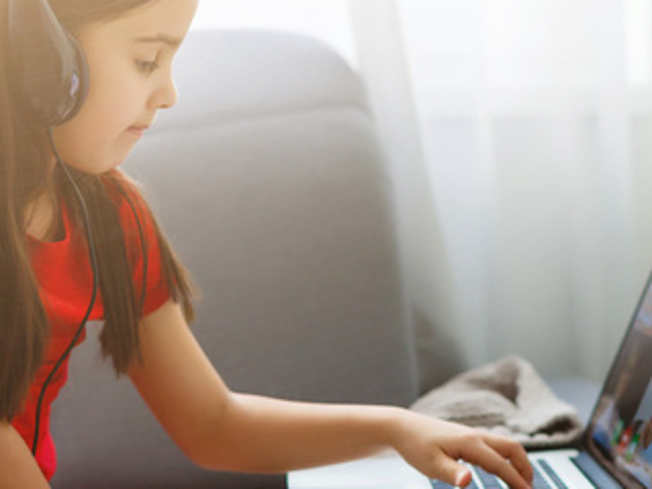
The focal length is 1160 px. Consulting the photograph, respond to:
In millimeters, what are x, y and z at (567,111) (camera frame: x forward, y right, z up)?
(1534, 323, 178)

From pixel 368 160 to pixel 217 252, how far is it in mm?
209

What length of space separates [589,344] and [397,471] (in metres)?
0.50

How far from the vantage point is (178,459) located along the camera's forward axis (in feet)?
4.20

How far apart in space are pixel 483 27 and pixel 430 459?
679 millimetres

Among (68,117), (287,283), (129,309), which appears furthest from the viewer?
(287,283)

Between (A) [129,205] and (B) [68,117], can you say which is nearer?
(B) [68,117]

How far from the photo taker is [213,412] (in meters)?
1.11

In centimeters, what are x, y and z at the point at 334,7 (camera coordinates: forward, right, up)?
(151, 1, 31)

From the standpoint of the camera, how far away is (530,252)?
1553mm

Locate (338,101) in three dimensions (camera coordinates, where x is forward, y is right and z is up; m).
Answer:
(1.41, 0.02, 0.17)

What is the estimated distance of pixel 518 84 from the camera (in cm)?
153

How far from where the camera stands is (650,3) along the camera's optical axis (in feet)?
5.05

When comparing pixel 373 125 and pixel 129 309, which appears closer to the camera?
pixel 129 309

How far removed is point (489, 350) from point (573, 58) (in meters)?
0.41

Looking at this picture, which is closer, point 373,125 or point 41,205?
point 41,205

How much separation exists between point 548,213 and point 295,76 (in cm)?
40

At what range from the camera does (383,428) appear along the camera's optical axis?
1069mm

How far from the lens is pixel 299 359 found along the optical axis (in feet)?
4.29

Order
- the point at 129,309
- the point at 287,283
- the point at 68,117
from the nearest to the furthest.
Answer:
1. the point at 68,117
2. the point at 129,309
3. the point at 287,283

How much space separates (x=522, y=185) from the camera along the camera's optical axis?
154 cm

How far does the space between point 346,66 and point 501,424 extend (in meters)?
0.49

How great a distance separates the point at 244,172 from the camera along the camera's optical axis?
1345 mm
